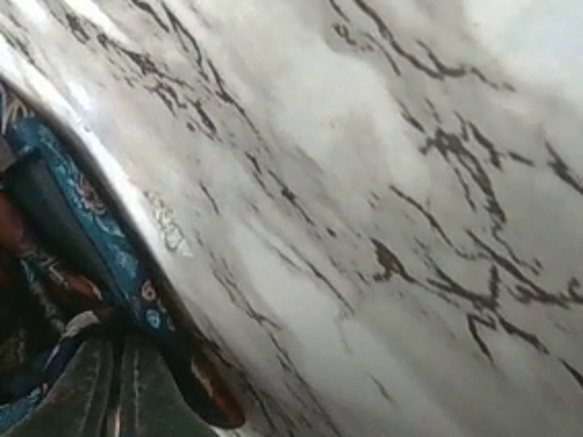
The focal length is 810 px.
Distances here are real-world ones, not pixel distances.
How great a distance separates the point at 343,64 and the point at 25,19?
0.203ft

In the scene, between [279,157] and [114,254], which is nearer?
[279,157]

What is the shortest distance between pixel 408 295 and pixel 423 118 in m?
0.023

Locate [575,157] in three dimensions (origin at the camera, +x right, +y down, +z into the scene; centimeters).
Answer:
(2.2, -0.5, 6.8)

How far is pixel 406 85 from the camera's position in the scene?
0.249 feet

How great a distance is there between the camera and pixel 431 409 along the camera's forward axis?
9.9 cm

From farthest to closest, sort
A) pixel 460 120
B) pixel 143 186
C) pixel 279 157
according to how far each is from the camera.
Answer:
pixel 143 186, pixel 279 157, pixel 460 120

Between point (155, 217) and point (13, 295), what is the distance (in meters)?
0.051

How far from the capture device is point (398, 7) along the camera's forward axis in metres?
0.072

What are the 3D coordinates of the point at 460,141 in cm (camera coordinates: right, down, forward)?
(1.5, -0.7, 7.5)

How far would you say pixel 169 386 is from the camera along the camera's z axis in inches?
4.40

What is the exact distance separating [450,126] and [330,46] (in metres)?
0.014

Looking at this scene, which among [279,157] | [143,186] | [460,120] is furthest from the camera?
[143,186]

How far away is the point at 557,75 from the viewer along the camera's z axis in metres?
0.065

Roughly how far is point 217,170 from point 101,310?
4.8 centimetres

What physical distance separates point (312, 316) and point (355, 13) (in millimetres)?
44

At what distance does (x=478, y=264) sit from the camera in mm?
82

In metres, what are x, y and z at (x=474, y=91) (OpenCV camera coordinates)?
(0.015, -0.011, 0.071)

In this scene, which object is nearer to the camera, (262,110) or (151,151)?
(262,110)

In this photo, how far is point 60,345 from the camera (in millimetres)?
143

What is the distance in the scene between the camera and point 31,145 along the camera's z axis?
0.130 m

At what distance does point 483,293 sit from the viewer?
0.083 meters

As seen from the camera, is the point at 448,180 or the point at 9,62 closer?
the point at 448,180
